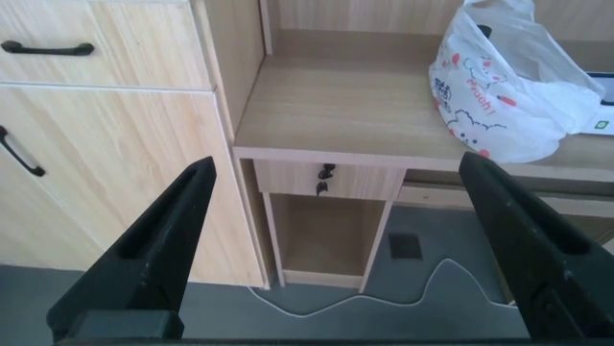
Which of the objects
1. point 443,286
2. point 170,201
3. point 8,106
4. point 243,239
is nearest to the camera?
point 170,201

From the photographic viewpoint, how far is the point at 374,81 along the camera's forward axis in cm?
62.5

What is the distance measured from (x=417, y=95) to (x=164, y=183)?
508mm

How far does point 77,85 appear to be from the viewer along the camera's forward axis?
0.44 meters

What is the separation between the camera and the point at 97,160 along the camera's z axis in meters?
0.55

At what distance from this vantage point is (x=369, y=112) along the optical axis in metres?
0.56

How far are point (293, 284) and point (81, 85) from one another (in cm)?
76.3

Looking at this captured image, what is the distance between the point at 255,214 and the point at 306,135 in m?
0.25

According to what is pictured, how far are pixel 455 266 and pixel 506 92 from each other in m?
0.72

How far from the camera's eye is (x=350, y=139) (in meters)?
0.52

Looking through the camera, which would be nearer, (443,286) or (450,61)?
(450,61)

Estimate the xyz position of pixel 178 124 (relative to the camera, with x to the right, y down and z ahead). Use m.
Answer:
(-0.199, -0.087, 0.479)

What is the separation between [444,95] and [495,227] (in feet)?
1.61

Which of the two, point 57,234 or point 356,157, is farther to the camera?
point 57,234

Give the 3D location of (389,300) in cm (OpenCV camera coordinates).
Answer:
(25.0, 36.4, 95.5)

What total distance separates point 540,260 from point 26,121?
2.191 ft

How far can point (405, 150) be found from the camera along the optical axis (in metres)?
0.51

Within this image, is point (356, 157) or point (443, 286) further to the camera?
point (443, 286)

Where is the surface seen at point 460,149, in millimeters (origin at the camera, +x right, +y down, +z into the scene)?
(252, -52, 513)

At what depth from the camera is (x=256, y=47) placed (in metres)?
0.61

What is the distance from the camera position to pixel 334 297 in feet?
3.15

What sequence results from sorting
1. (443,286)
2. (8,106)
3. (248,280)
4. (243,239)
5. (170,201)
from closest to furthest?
(170,201), (8,106), (243,239), (248,280), (443,286)

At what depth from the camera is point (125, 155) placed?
0.54 meters
